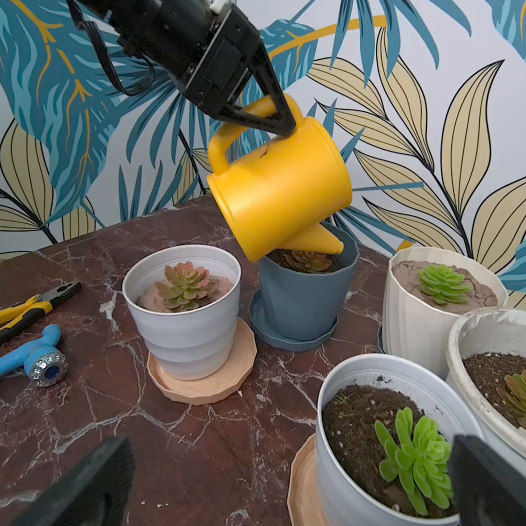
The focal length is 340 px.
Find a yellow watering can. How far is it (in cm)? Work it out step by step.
Location: (281, 183)
Endpoints: (224, 217), (342, 158)
Size in the image = sqrt((342 - 224)**2 + (217 - 158)**2) = 132 px
True size ~ 12.4 cm
Distance from the camera = focal length * true size / size in the image = 340 * 12.4 / 132 = 31.9 cm
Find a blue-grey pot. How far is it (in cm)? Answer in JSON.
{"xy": [306, 298], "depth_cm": 41.4}
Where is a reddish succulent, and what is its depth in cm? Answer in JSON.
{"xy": [306, 262], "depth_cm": 45.1}
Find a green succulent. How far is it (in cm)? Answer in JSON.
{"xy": [416, 459], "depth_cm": 24.5}
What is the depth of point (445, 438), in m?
0.273
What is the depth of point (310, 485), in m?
0.327
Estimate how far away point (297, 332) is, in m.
0.454
